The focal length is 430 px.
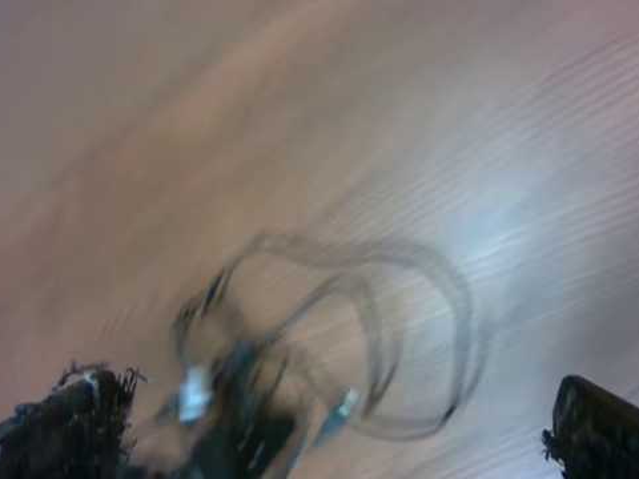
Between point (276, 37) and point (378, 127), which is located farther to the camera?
point (276, 37)

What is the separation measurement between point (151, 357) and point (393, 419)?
1.108 ft

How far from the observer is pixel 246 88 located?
0.573 m

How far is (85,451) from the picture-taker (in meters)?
0.083

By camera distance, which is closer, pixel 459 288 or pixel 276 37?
pixel 459 288

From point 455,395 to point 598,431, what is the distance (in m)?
0.372

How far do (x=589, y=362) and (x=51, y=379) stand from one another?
71.6 cm

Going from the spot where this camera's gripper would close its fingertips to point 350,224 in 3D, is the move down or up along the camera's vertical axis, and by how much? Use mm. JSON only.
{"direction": "up", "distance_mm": 52}

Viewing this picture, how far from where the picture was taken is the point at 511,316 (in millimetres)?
404

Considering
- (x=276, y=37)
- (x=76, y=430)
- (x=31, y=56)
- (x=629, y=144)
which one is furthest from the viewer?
(x=276, y=37)

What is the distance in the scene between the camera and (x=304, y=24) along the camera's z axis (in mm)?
545

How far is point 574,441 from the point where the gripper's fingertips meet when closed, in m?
0.048

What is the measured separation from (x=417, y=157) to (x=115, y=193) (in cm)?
45.3

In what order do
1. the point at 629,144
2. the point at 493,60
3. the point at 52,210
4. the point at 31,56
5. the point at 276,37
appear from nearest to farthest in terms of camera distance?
1. the point at 629,144
2. the point at 493,60
3. the point at 31,56
4. the point at 276,37
5. the point at 52,210

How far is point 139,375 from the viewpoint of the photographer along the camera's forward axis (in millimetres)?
598

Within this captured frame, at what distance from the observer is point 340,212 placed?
19.47 inches

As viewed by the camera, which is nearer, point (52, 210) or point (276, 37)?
point (276, 37)

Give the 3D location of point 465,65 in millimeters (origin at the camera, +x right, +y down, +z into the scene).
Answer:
(156, -185, 449)

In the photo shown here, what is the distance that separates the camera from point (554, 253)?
0.393 meters

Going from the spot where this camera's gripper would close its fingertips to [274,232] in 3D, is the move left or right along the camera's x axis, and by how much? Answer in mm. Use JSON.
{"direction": "left", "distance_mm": 59}

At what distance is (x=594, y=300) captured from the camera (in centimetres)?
37.5

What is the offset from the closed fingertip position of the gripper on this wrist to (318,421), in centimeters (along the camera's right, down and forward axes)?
(-0.6, 16.6, 38.3)

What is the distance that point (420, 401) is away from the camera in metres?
0.433

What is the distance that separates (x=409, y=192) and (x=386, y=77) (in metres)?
0.138

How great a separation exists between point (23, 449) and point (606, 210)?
0.440m

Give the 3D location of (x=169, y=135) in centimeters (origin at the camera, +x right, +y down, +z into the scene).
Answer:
(-21.0, -14.8, 62.1)

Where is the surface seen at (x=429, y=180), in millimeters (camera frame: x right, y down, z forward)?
(117, -63, 453)
